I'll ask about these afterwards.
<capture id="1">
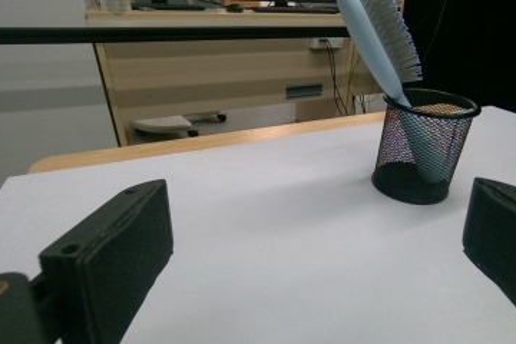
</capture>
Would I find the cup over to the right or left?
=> Right
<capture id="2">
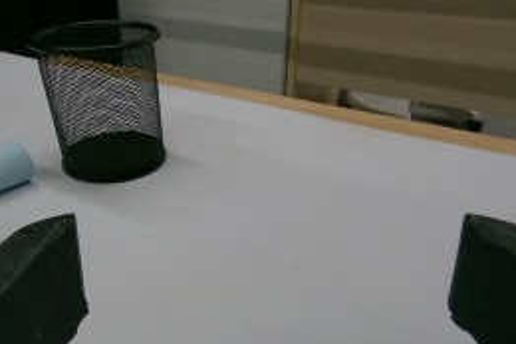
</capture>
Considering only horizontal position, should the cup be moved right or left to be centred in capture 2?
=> Right
